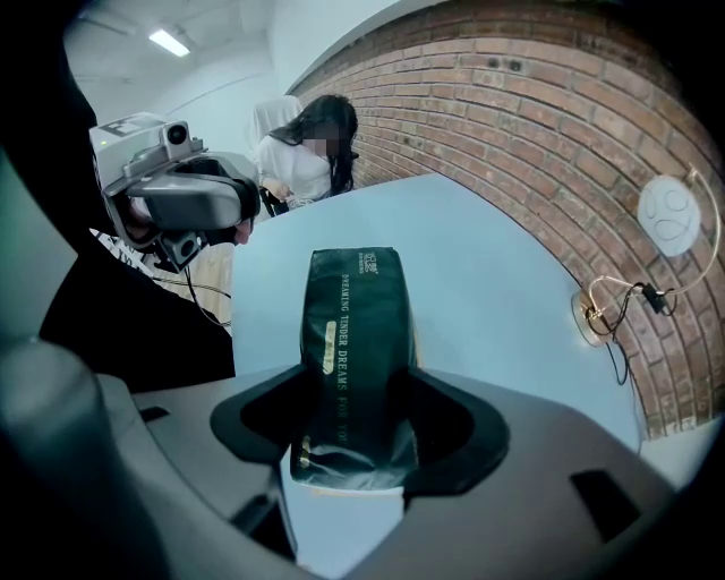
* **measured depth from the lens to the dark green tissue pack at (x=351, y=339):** 10.5cm
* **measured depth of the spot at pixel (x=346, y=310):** 11.2cm
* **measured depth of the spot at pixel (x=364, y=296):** 11.5cm
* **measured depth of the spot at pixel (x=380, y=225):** 42.2cm
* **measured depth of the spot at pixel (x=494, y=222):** 41.4cm
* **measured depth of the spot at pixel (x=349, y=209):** 47.4cm
